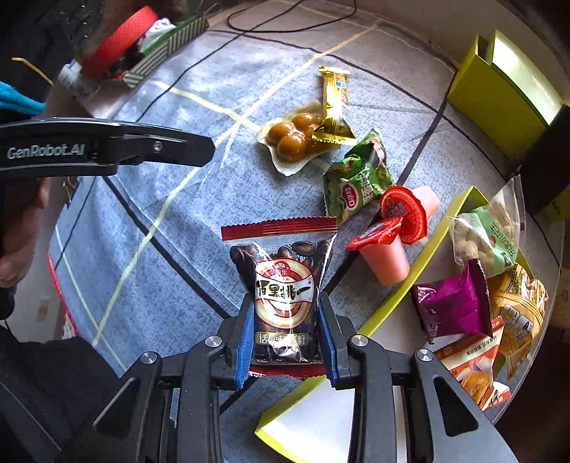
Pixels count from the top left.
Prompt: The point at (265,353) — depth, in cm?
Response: The point at (265,353) sits about 9.8 cm away.

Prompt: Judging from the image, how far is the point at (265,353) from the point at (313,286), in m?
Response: About 0.042 m.

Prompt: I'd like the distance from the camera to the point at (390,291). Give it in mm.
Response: 162 mm or so.

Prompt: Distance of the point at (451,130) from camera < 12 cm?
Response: No

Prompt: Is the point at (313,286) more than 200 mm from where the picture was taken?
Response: No

